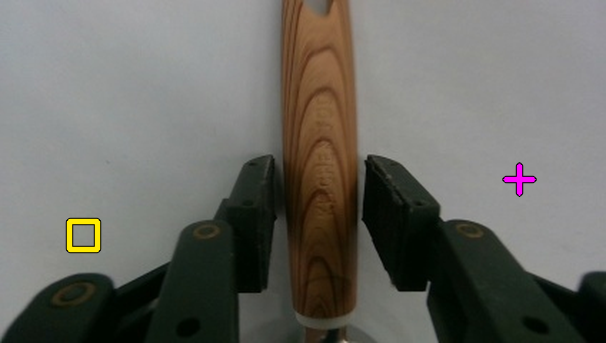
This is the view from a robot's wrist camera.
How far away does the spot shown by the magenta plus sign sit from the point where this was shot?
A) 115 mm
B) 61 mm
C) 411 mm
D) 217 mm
A
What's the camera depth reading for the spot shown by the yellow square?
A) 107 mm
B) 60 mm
A
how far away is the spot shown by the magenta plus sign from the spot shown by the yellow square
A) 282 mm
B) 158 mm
B
